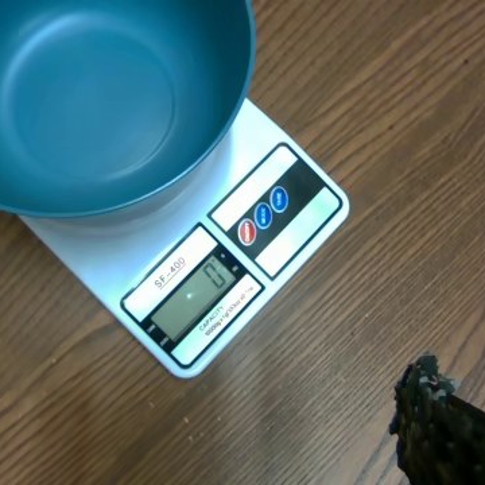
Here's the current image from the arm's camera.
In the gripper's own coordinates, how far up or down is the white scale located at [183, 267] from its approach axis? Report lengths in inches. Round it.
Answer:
2 inches down
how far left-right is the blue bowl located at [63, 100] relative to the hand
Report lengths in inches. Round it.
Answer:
3 inches left
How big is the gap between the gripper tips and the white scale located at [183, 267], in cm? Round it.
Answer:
16 centimeters
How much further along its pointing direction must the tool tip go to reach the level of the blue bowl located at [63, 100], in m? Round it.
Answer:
0.20 meters
